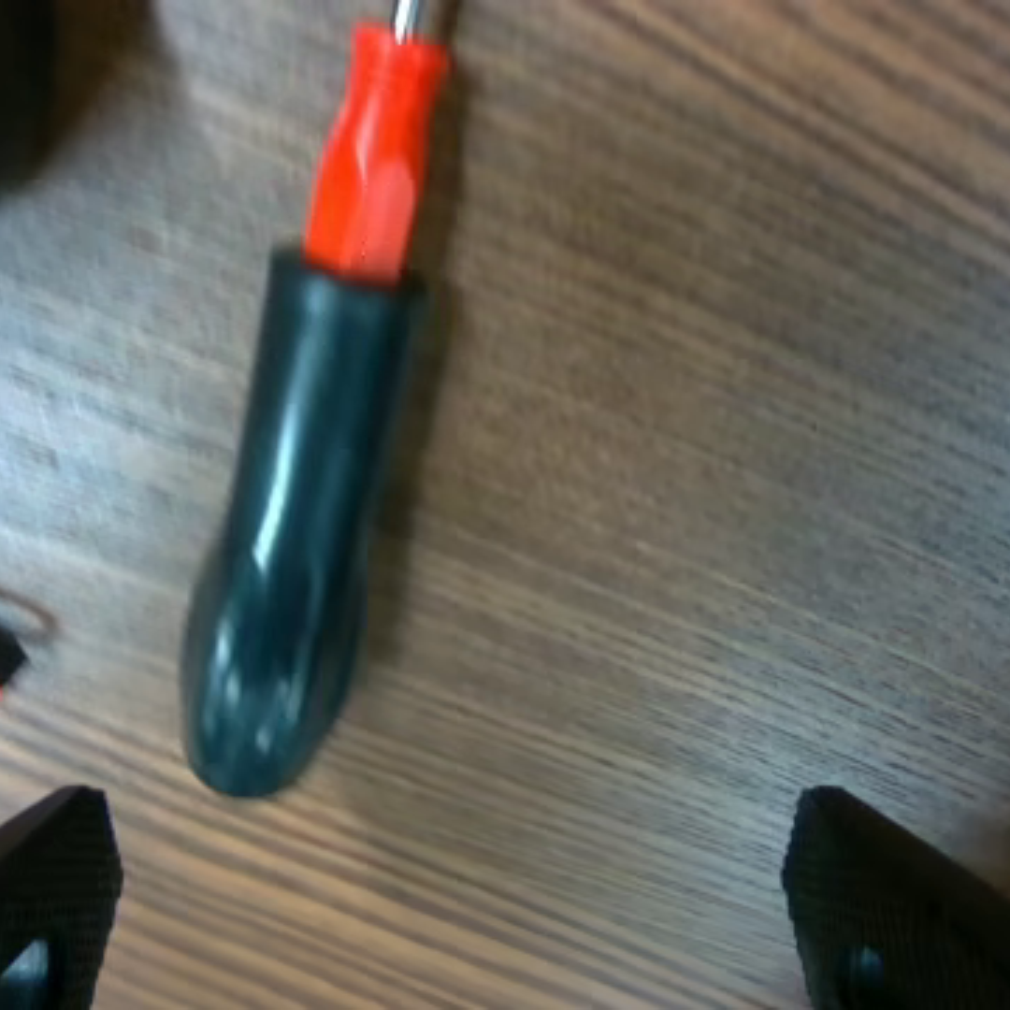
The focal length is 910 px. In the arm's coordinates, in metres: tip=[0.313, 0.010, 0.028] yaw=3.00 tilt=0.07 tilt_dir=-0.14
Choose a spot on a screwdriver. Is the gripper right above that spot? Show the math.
Screwdriver: pixel (273, 629)
Going straight down, the gripper lands at: (473, 617)
Gap right in the image ≈ -0.023 m
Gap up in the image ≈ 0.009 m
Image right, in the arm's axes = (cos(yaw), sin(yaw)) = (cos(3.00), sin(3.00)) = (-0.990, 0.141)
Image up, in the arm's axes = (-sin(yaw), cos(yaw)) = (-0.141, -0.990)
Move = gap right × image right + gap up × image up = -0.023 × (-0.990, 0.141) + 0.009 × (-0.141, -0.990) = (0.022, -0.012) m
New position = tip + move = (0.313, 0.010) + (0.022, -0.012) = (0.335, -0.002) m
Distance to move = √(0.022² + (-0.012)²) = 0.025 m
Lined up (within 0.02 m)? 0.025 ≥ 0.02, so no
